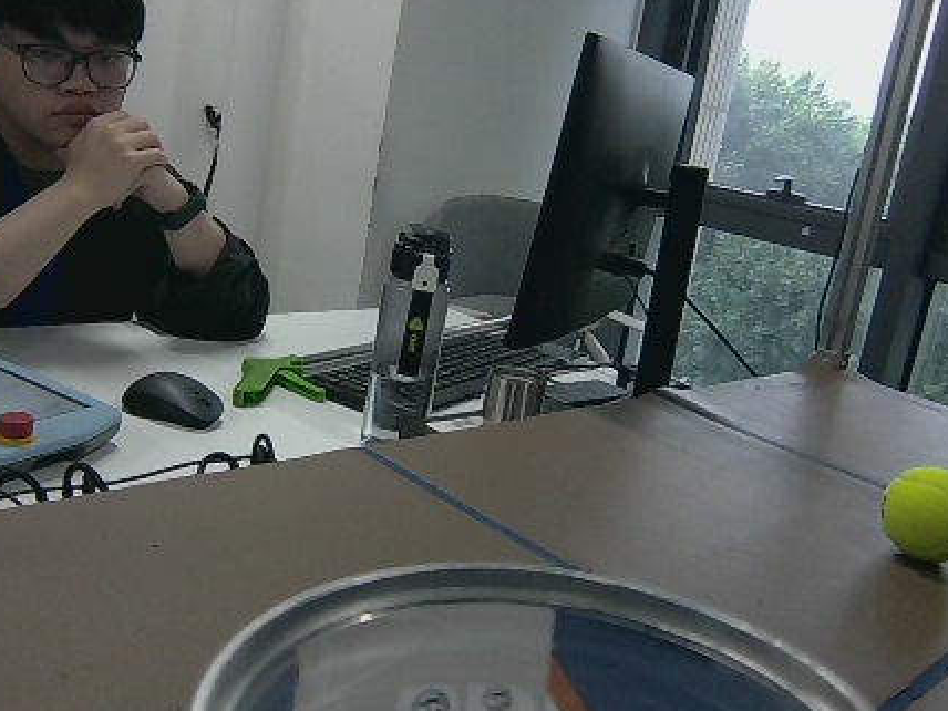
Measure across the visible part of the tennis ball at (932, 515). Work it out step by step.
True size ≈ 6.5 cm
Endpoints: (932, 468), (932, 561)
Apparent size = 561 - 468 = 93 px
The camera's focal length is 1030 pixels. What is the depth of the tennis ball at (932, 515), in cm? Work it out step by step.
Distance = focal length · true size / apparent size = 1030 · 6.5 / 93 = 72.0 cm
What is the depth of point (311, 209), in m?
2.60
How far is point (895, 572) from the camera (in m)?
0.72
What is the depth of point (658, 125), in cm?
125.4
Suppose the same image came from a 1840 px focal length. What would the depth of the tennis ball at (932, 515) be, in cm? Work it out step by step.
Distance = focal length · true size / apparent size = 1840 · 6.5 / 93 = 128.6 cm
